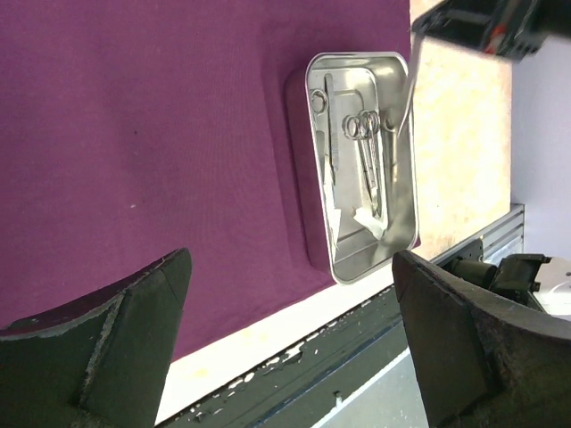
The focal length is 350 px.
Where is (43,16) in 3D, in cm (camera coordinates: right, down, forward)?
(-16.5, -13.2, 23.0)

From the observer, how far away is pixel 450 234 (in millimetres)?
595

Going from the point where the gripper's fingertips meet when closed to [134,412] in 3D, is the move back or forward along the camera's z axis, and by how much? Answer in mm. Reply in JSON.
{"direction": "back", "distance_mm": 51}

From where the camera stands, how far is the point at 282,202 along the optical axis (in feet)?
1.205

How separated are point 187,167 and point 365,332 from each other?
333 millimetres

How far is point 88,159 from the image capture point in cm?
25.6

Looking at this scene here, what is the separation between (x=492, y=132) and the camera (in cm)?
64.7

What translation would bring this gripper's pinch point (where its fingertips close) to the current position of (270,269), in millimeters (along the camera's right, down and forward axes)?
(-21, 39, 219)

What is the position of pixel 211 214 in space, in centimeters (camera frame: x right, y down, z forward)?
(-7.2, 0.0, 32.1)

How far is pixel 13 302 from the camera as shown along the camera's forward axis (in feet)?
0.780

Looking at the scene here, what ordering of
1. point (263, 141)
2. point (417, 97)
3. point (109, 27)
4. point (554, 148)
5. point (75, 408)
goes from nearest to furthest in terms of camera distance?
point (75, 408) < point (109, 27) < point (263, 141) < point (417, 97) < point (554, 148)

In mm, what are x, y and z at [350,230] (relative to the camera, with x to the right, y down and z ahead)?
(74, 20, 432)

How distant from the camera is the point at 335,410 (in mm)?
455

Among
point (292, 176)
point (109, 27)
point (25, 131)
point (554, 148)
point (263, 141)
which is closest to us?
point (25, 131)

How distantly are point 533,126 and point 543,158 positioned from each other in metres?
0.071

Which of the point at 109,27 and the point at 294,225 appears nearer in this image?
the point at 109,27

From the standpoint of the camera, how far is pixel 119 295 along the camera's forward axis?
0.311 ft

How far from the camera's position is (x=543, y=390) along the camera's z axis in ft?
0.201

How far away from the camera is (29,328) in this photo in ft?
0.226

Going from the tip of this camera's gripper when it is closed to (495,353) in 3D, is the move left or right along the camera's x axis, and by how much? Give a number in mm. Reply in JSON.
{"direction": "right", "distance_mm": 43}

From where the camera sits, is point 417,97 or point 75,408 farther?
point 417,97

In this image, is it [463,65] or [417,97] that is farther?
[463,65]

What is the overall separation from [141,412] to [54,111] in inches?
8.83

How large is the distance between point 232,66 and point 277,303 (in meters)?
0.243

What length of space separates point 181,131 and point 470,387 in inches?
10.84

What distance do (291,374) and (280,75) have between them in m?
0.333

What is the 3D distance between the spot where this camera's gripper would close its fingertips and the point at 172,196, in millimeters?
182
